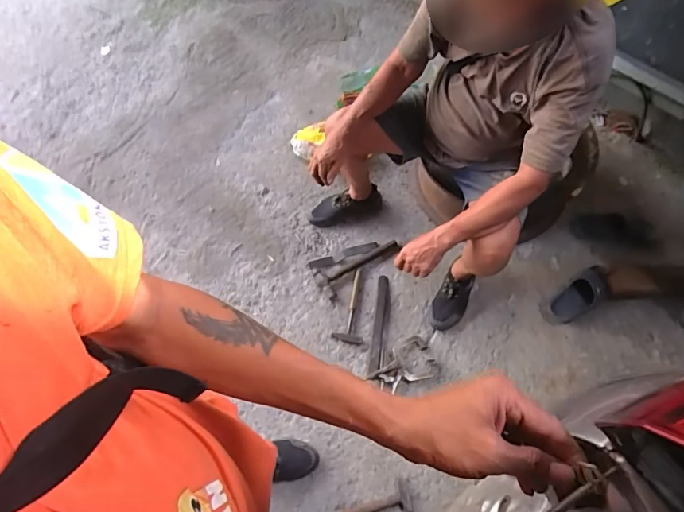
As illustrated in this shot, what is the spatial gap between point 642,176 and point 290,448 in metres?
1.650

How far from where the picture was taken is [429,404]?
1.166 feet

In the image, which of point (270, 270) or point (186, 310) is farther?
point (270, 270)

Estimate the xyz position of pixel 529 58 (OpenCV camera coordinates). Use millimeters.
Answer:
(397, -419, 969)

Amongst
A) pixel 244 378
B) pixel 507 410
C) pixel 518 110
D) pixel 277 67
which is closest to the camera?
pixel 507 410

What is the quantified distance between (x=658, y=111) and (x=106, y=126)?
2.139m

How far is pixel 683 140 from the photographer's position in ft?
5.506

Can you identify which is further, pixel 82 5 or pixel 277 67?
pixel 82 5

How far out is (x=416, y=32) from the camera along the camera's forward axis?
1.117 meters

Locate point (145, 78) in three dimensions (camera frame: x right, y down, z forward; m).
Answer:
(-0.897, -0.810, 2.084)

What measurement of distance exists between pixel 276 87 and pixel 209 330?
69.21 inches

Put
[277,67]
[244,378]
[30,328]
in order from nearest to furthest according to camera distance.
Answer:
[30,328], [244,378], [277,67]

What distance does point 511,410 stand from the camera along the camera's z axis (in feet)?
1.117

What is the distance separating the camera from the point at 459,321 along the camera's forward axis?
149.3 centimetres

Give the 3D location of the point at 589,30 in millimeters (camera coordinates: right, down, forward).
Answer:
(480, -437, 886)

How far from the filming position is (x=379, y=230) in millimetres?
1642

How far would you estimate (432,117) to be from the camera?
1.247 m

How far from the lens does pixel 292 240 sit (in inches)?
64.12

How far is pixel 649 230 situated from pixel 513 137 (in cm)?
95.9

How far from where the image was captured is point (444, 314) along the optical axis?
1.461 metres

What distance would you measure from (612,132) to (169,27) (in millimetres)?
2027

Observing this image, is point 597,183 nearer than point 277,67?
Yes

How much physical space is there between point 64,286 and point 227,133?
5.690 ft
